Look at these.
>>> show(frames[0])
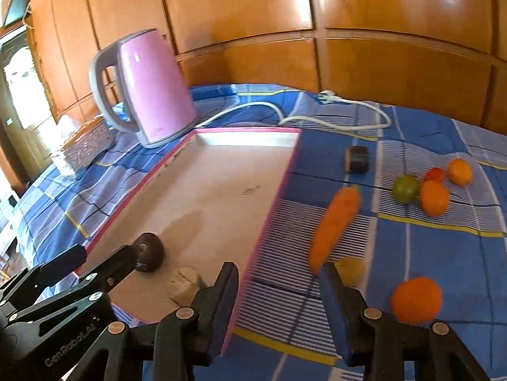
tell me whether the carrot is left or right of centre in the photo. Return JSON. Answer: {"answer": "right"}
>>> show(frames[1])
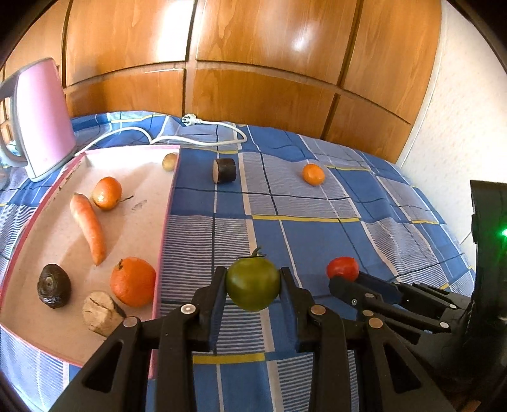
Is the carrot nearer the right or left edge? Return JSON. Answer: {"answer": "left"}
